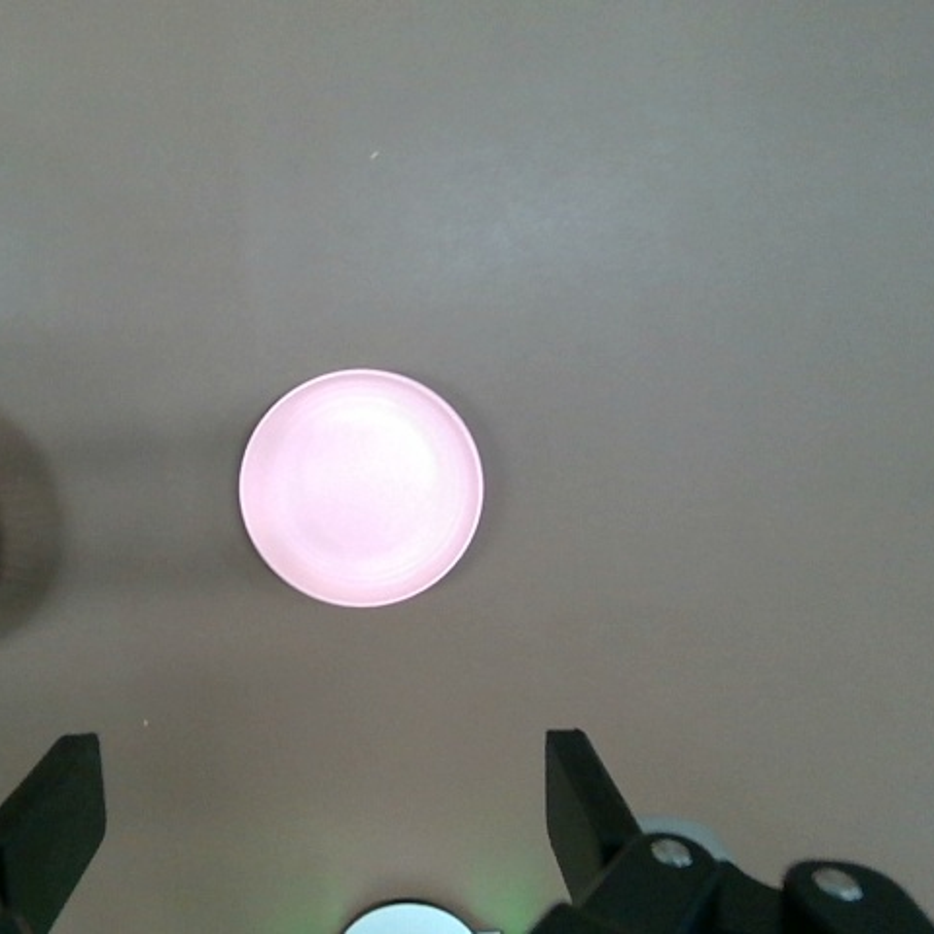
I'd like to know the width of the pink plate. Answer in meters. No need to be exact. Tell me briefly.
0.20 m or so.
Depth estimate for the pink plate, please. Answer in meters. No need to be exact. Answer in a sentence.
The camera is 0.63 m from the pink plate.
